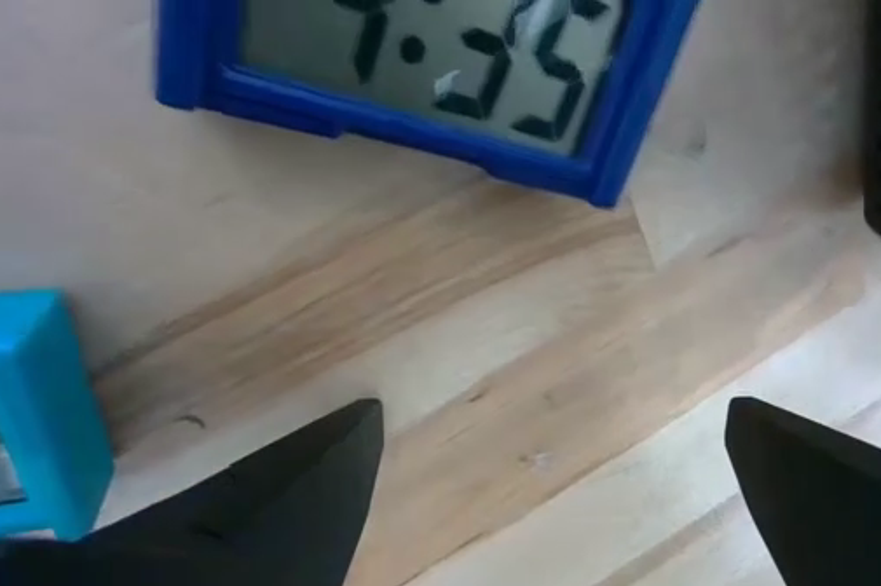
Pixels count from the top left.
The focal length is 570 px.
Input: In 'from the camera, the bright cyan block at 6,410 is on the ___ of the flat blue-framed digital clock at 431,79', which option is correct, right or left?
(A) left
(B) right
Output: A
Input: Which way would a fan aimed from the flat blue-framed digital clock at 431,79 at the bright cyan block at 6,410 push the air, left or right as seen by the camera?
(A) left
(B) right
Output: A
